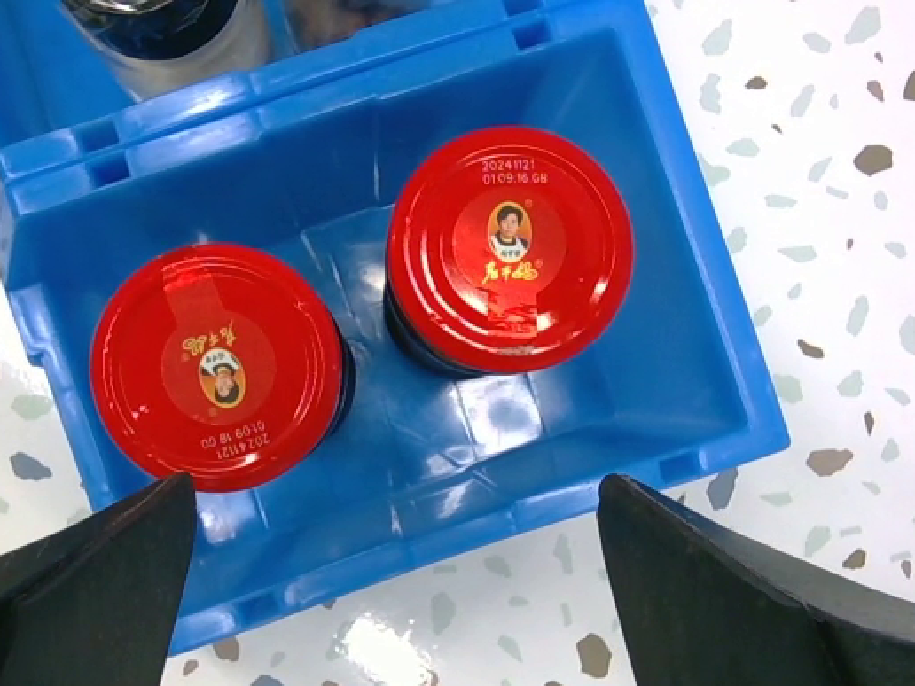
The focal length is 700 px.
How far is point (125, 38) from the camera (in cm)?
21.5
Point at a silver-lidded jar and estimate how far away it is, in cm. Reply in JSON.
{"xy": [169, 29], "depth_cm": 21.3}
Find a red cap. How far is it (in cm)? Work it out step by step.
Pixel: (508, 238)
Edge pixels: (509, 126), (509, 373)
Span in the image = 373 - 126 = 247 px
True span: about 6.5 cm
Depth = focal length * true span / span in the image = 700 * 6.5 / 247 = 18.4 cm
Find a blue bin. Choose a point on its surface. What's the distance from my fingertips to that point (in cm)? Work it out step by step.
Where the fingertips would meet: pixel (395, 492), depth: about 14.9 cm
Blue bin: pixel (437, 468), depth: about 31.8 cm
Ahead = object depth - fingertip depth = 31.8 - 14.9 = 16.9 cm
Right of the fingertips: about 1.7 cm
Down from the fingertips: about 1.0 cm
Total distance = sqrt(ahead^2 + right^2 + down^2) = sqrt(16.9^2 + 1.7^2 + 1.0^2) = 17.0 cm
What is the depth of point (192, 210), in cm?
24.2
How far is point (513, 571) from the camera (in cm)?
32.4
